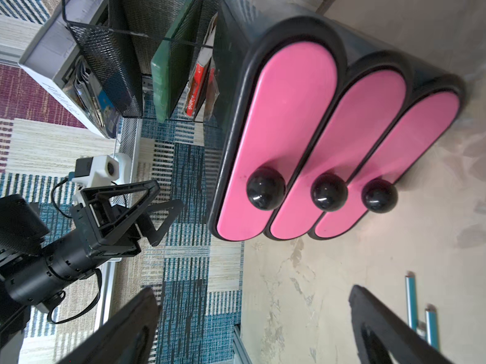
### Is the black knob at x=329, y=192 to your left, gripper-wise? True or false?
false

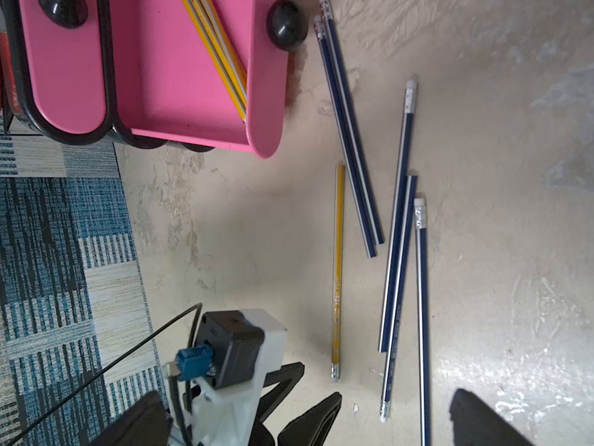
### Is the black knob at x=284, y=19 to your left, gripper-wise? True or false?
true

